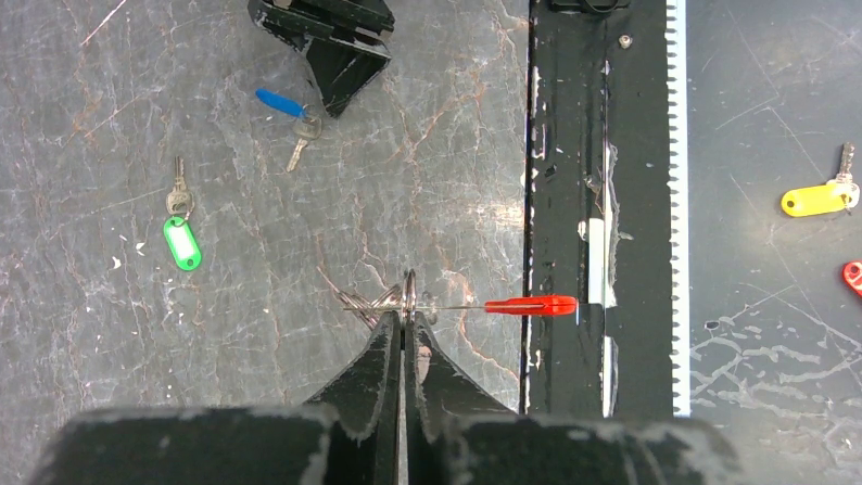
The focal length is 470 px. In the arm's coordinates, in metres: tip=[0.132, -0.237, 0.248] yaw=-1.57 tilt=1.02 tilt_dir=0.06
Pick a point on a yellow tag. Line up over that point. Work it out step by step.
Yellow tag: at (815, 200)
Where the gripper would land: (432, 323)
Error right in the image ≈ 0.305 m
Error up in the image ≈ 0.095 m
Image right, in the arm's axes = (cos(yaw), sin(yaw)) = (cos(-1.57), sin(-1.57)) = (0.001, -1.000)
Image up, in the arm's axes = (-sin(yaw), cos(yaw)) = (1.000, 0.001)
Move = error right · image right + error up · image up = 0.305 · (0.001, -1.000) + 0.095 · (1.000, 0.001) = (0.095, -0.305) m
New position = tip + move = (0.132, -0.237) + (0.095, -0.305) = (0.227, -0.542) m
Length of the move = √(0.095² + (-0.305)²) = 0.319 m
Lined up before the move (within 0.02 m)? 0.319 ≥ 0.02, so no
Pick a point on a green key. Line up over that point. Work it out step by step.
Green key: at (182, 244)
Where the gripper would land: (432, 323)
Error right in the image ≈ -0.212 m
Error up in the image ≈ 0.068 m
Image right, in the arm's axes = (cos(yaw), sin(yaw)) = (cos(-1.57), sin(-1.57)) = (0.001, -1.000)
Image up, in the arm's axes = (-sin(yaw), cos(yaw)) = (1.000, 0.001)
Move = error right · image right + error up · image up = -0.212 · (0.001, -1.000) + 0.068 · (1.000, 0.001) = (0.068, 0.212) m
New position = tip + move = (0.132, -0.237) + (0.068, 0.212) = (0.200, -0.025) m
Length of the move = √(0.068² + 0.212²) = 0.223 m
Lined up before the move (within 0.02 m)? 0.223 ≥ 0.02, so no
